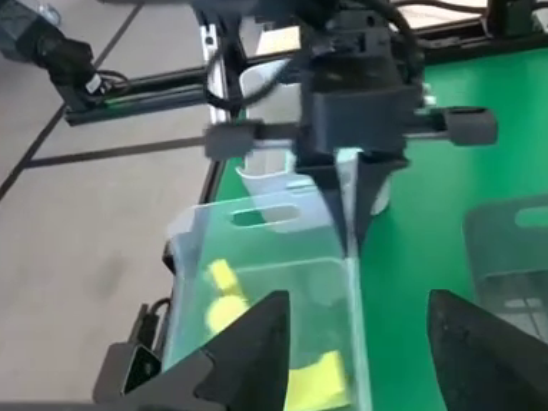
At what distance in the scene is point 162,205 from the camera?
183.4 cm

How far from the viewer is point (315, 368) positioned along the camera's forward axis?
33.6cm

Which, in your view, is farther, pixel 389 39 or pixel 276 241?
pixel 276 241

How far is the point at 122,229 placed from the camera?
179.7 cm

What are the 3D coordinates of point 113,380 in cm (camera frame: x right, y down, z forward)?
(-11.4, 12.5, 33.5)

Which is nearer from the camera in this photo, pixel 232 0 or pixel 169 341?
pixel 232 0

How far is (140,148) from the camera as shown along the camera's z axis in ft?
7.103

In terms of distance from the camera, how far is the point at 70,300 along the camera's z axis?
1611mm

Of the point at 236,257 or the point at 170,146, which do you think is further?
the point at 170,146

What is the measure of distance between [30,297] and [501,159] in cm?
168.5

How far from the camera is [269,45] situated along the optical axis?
71.8 cm

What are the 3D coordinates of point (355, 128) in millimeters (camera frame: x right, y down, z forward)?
(41, -38, 229)

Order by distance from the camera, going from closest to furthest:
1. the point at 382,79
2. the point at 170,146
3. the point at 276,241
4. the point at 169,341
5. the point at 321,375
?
the point at 382,79 < the point at 321,375 < the point at 169,341 < the point at 276,241 < the point at 170,146

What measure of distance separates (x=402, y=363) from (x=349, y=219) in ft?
0.374

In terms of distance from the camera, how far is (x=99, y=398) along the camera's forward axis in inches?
12.91

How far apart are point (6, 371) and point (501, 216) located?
1.608 meters

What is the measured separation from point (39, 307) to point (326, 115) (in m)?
1.679

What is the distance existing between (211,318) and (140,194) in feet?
5.310

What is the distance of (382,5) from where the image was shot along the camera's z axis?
24.9cm

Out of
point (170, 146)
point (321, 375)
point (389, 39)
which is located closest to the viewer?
point (389, 39)

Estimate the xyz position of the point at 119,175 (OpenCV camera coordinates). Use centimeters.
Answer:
(-66.1, -12.7, 206.3)

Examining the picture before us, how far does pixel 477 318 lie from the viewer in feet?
0.272

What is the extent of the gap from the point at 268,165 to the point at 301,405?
0.713ft
